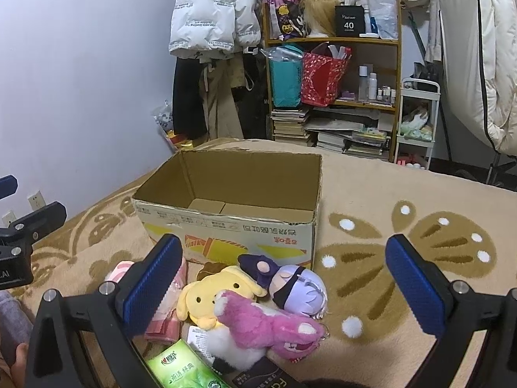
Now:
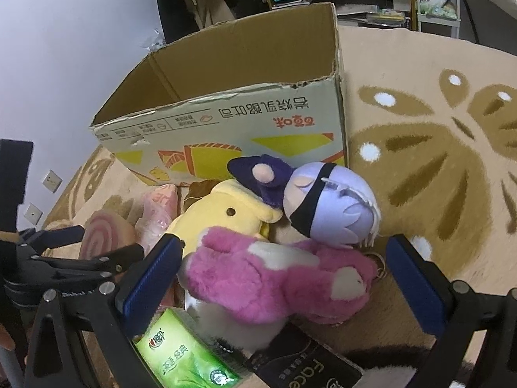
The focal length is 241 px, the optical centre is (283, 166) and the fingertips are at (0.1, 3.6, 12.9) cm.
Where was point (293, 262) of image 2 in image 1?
[277, 314]
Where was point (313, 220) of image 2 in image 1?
[288, 296]
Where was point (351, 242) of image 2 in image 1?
[309, 313]
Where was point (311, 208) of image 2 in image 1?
[288, 290]
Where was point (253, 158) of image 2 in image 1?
[256, 256]
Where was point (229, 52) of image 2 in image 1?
[243, 171]
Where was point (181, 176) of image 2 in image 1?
[194, 254]
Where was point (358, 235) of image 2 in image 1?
[313, 309]
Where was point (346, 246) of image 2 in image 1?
[305, 314]
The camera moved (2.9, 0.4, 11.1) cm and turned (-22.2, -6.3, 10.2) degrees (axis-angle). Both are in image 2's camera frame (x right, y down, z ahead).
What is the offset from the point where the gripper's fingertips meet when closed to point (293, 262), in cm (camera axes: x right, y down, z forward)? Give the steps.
Match in image 1: (277, 314)
Lens distortion: too large to triangulate
Depth ≈ 11.4 cm
Right of the camera ≈ 0.5 cm
Down from the camera ≈ 4.8 cm
Offset = (right, down, depth) − fingertips = (0.5, 4.8, 11.4) − (0.1, 3.6, 12.9) = (0.4, 1.2, -1.5) cm
Between the fingers? yes
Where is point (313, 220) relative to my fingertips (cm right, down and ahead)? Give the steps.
Match in image 1: (288, 296)
Lens distortion: too large to triangulate
Depth ≈ 14.2 cm
Right of the camera = (x − centre x) × depth / focal length = (313 − 283) × 14.2 / 241 = 1.8 cm
Down from the camera = (y − centre y) × depth / focal length = (220 − 166) × 14.2 / 241 = 3.2 cm
Offset = (right, down, depth) − fingertips = (1.8, 3.2, 14.2) − (0.1, 3.6, 12.9) = (1.7, -0.4, 1.3) cm
Between the fingers? maybe
